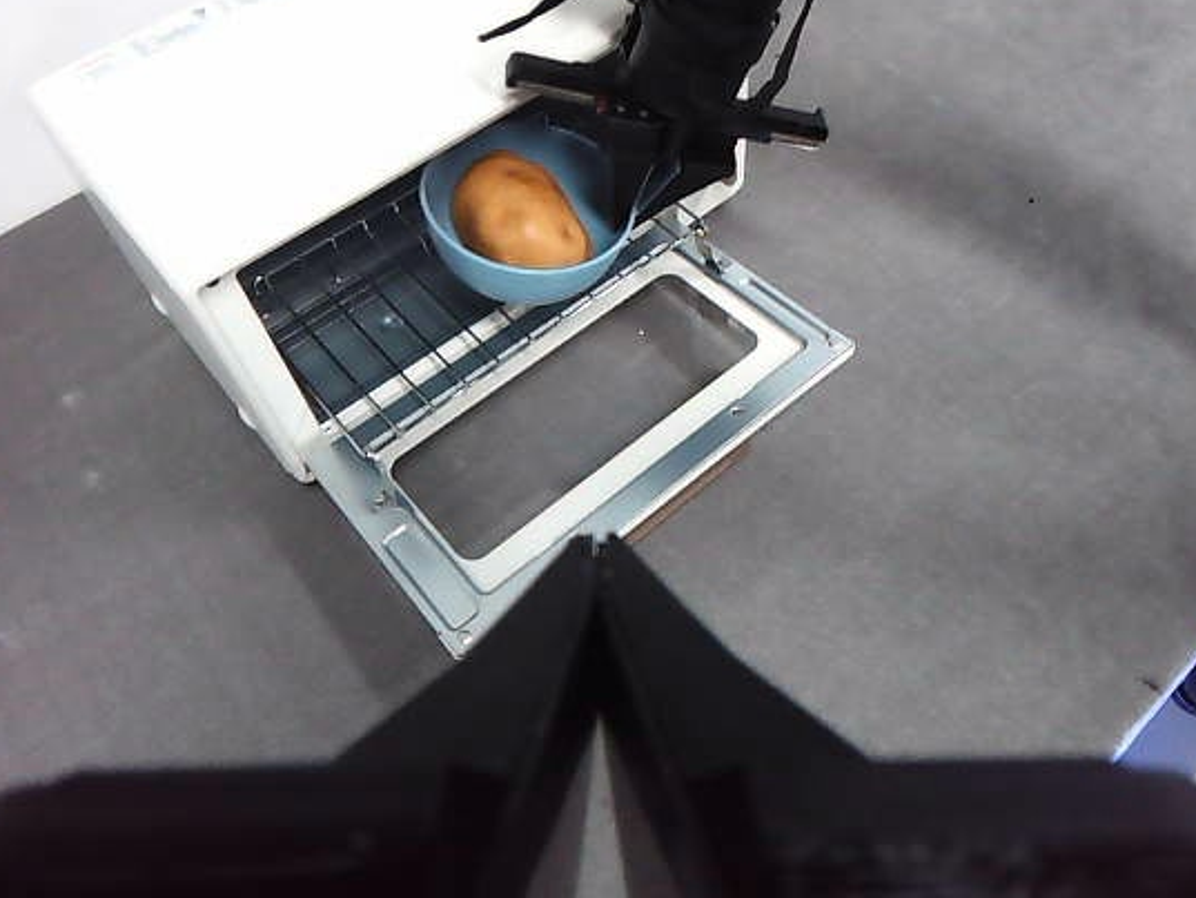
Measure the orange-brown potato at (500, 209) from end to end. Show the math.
True size ≈ 6.7 cm
Edges: (453, 209), (573, 209)
Apparent size = 573 - 453 = 120 px
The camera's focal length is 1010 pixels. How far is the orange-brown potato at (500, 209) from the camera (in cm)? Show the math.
Depth = focal length × true size / apparent size = 1010 × 6.7 / 120 = 56.4 cm
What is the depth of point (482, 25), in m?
0.546
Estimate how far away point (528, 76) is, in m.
0.499
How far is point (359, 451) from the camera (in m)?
0.542
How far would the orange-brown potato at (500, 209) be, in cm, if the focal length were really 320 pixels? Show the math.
Depth = focal length × true size / apparent size = 320 × 6.7 / 120 = 17.9 cm
